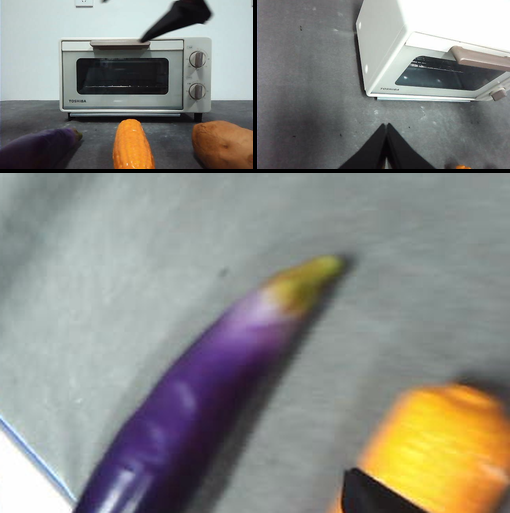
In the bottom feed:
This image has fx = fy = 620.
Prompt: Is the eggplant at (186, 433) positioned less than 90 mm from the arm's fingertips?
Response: no

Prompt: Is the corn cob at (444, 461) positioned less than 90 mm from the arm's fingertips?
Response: no

